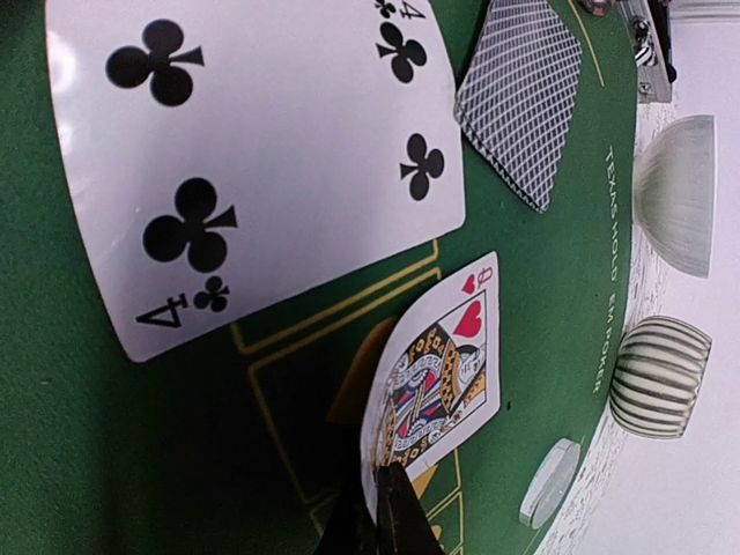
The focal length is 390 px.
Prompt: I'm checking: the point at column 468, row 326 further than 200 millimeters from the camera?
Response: no

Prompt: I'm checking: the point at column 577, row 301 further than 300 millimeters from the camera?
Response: no

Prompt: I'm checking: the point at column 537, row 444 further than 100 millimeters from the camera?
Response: yes

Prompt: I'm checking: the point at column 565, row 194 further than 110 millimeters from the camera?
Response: yes

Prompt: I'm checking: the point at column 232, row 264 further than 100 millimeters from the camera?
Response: no

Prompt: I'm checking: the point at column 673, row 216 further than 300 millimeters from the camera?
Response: no

